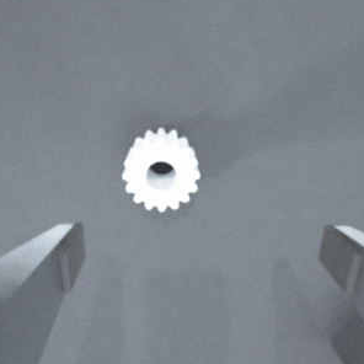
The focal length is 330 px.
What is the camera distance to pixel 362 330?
160mm

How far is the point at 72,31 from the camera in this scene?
119 mm

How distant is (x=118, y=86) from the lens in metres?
0.126

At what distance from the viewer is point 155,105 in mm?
129

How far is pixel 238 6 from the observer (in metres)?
0.119

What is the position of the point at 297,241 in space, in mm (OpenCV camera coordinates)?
(53, 28, 153)

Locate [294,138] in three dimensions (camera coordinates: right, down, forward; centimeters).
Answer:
(4.5, -1.7, 13.6)

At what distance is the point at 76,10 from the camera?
0.117 metres

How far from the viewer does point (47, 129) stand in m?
0.130

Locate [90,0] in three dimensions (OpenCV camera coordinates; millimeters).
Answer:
(-32, -62, 116)

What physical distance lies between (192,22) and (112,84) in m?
0.036

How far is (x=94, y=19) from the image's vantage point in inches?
4.65

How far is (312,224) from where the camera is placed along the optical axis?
0.150m
